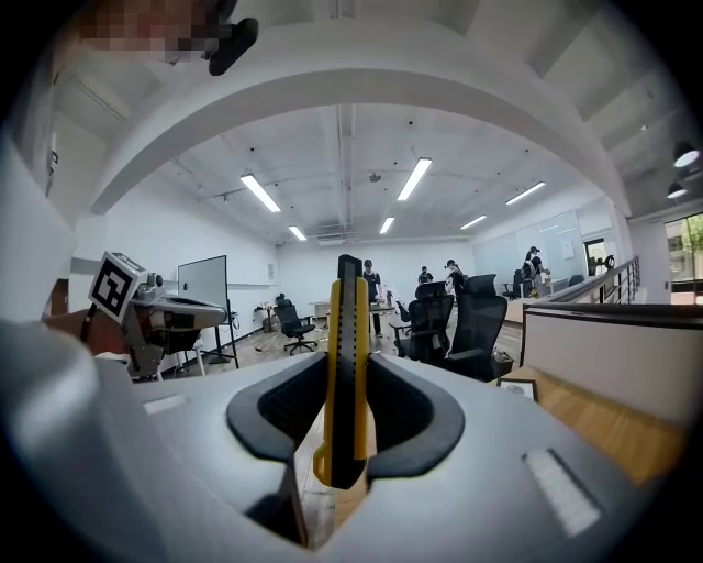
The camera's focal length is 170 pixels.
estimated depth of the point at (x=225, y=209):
3.33 meters
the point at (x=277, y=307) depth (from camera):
3.37 meters
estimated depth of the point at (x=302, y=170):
2.94 meters
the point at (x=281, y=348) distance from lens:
3.28 meters
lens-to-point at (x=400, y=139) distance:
2.48 meters
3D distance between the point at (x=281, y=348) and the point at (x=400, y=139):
4.82 meters
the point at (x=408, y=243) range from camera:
5.86 meters
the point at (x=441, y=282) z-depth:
1.48 meters
